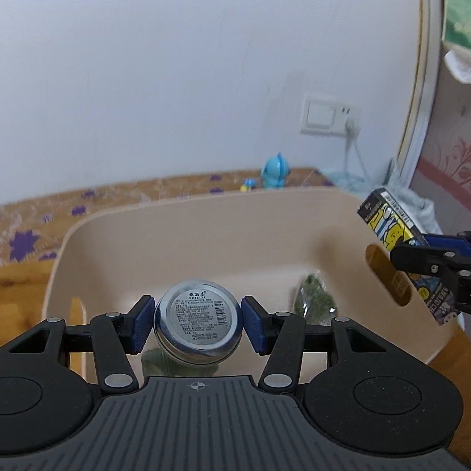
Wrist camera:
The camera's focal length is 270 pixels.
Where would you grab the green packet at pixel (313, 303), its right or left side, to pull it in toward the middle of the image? Left.
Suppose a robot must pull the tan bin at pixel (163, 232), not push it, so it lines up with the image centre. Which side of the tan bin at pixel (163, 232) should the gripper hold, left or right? Right.
